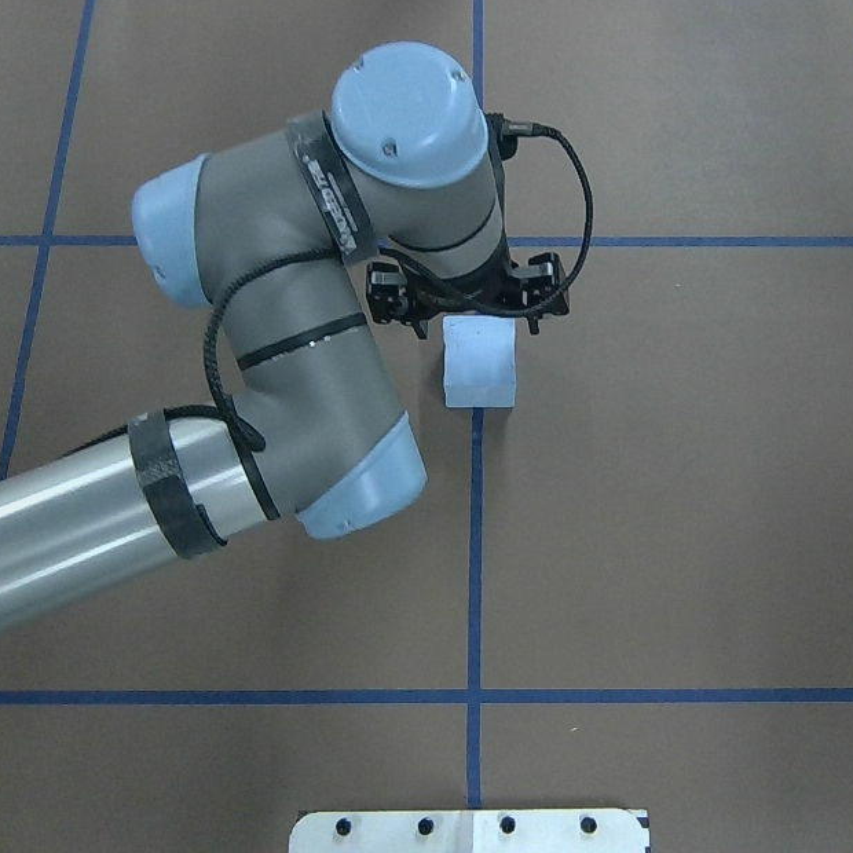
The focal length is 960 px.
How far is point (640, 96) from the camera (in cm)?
96.0
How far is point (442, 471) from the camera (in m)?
0.820
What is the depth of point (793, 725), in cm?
75.7
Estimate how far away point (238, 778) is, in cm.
73.6
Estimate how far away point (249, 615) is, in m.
0.778
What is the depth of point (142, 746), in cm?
74.0
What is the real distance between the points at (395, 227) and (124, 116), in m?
0.536
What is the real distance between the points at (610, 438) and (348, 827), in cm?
36.6
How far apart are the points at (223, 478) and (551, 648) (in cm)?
37.1
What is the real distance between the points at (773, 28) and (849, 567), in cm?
54.6
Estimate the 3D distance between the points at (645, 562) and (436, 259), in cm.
34.8
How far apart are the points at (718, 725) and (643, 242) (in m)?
0.423
